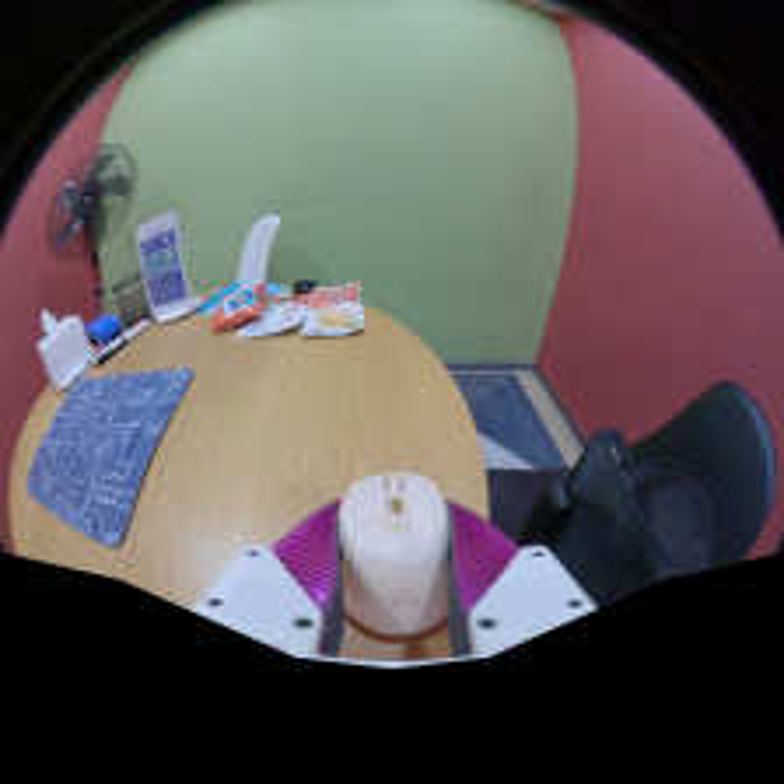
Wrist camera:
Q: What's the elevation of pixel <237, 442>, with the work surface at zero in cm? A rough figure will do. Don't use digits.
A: zero centimetres
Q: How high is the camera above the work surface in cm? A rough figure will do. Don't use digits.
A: twenty centimetres
